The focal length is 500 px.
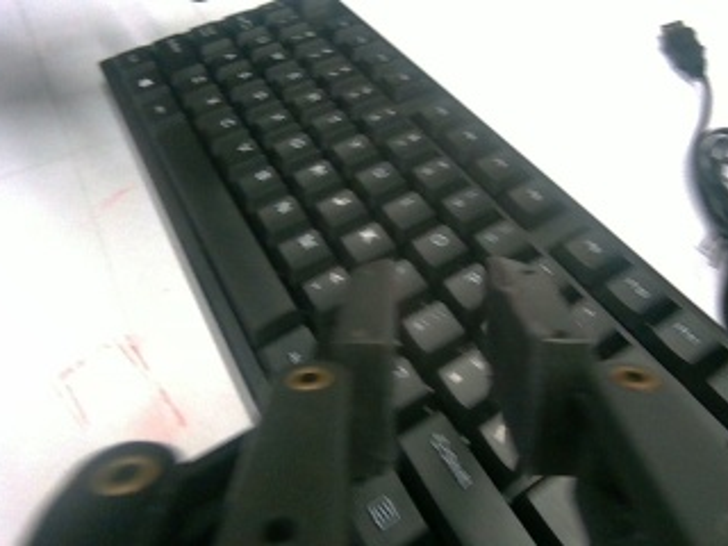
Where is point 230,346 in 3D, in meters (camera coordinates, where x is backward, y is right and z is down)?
(-0.154, -0.040, 0.023)

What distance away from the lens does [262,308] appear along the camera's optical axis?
6.16 inches

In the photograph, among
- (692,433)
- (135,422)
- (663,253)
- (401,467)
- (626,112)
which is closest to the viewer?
(692,433)

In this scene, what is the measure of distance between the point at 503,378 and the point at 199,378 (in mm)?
110

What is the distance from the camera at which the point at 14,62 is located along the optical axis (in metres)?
0.281

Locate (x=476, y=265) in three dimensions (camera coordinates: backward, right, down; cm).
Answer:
(-15.8, 3.7, -0.3)

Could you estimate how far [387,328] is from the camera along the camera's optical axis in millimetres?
81

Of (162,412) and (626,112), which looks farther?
(626,112)

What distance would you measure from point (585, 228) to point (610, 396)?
112 mm

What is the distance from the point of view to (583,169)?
21.0 centimetres

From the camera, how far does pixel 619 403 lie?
0.206ft

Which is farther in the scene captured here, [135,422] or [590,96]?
[590,96]

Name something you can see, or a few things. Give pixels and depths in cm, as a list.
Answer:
- keyboard (292, 146): 19.7 cm

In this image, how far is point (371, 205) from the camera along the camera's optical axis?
0.179 m

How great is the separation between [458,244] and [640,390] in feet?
0.327

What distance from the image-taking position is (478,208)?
0.170m

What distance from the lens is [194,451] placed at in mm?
150

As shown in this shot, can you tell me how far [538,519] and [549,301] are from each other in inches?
2.48
